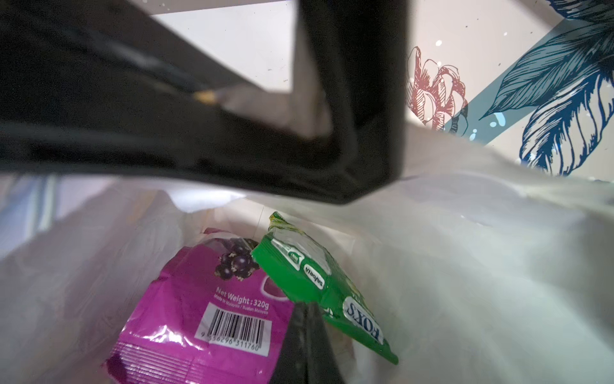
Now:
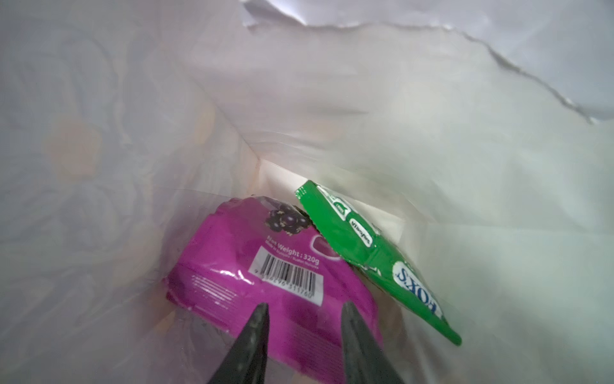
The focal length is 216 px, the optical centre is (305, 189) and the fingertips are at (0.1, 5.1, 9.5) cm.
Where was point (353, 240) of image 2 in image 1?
[307, 286]
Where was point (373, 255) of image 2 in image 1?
[325, 296]
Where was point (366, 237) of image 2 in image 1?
[319, 280]
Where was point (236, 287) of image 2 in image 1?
[182, 353]
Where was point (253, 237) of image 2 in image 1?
[199, 296]
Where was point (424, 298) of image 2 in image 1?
[369, 326]
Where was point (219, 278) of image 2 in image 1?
[164, 347]
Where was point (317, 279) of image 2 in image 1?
[265, 327]
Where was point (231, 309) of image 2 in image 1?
[177, 378]
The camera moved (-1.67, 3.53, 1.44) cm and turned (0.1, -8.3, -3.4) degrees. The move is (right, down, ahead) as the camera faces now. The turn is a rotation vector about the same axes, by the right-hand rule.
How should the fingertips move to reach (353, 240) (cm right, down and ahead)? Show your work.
Same point in image 1: (307, 286)
Lens distortion: small, but non-square pixels can throw off triangulation
Depth by eye: about 14.7 cm
Right of the camera: about 3.3 cm
Down from the camera: about 3.2 cm
Offset = (right, down, depth) - fingertips = (3.3, 3.2, 14.7) - (0.1, 5.1, 9.5) = (3.2, -1.9, 5.2) cm
Would the fingertips close on that exact spot? no
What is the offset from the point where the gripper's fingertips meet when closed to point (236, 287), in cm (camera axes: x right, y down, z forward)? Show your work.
Same point in image 1: (182, 353)
Lens distortion: small, but non-square pixels can throw off triangulation
Depth by eye: about 12.2 cm
Right of the camera: about -3.9 cm
Down from the camera: about 5.1 cm
Offset = (right, down, depth) - fingertips = (-3.9, 5.1, 12.2) - (0.1, 5.1, 9.5) = (-4.0, 0.0, 2.7) cm
Would the fingertips close on that exact spot? no
